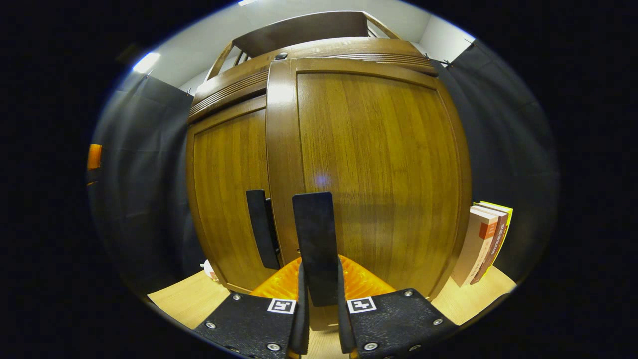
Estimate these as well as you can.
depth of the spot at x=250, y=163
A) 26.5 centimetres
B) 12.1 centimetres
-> A)
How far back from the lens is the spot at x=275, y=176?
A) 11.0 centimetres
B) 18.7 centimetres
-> B)
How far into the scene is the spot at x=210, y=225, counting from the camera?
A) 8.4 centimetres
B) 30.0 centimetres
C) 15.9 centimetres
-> B)
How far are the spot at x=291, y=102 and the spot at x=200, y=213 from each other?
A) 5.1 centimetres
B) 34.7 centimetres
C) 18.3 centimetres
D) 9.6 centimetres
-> B)
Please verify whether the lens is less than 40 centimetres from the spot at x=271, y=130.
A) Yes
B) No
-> A)
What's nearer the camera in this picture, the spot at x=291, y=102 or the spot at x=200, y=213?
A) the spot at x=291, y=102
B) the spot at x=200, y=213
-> A)
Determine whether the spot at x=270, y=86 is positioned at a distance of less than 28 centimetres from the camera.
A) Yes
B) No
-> A)
